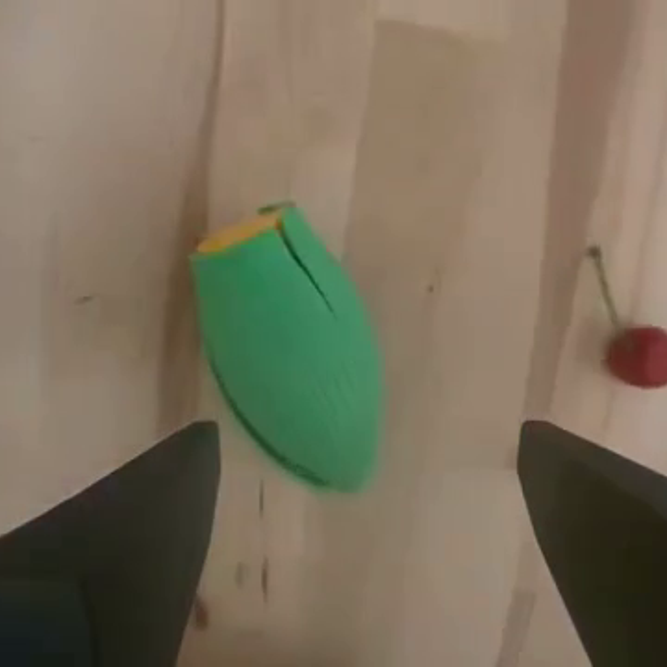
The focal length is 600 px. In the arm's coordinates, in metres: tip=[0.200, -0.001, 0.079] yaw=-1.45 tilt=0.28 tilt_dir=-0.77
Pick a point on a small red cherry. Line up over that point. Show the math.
Small red cherry: at (641, 351)
Where the gripper would land: (315, 367)
Offset right in the image ≈ 0.135 m
Offset up in the image ≈ -0.008 m (as if seen from straight overhead; perspective puts the point's pixel above the landing spot)
Image right, in the arm's axes = (cos(yaw), sin(yaw)) = (cos(-1.45), sin(-1.45)) = (0.121, -0.993)
Image up, in the arm's axes = (-sin(yaw), cos(yaw)) = (0.993, 0.121)
Move = offset right * image right + offset up * image up = 0.135 * (0.121, -0.993) + (-0.008) * (0.993, 0.121) = (0.008, -0.135) m
Target = tip + move = (0.200, -0.001) + (0.008, -0.135) = (0.208, -0.136) m
Distance to move = sqrt(0.008^2 + (-0.135)^2) = 0.135 m
Lined up to begin with (within 0.02 m)? 0.135 >= 0.02, so no
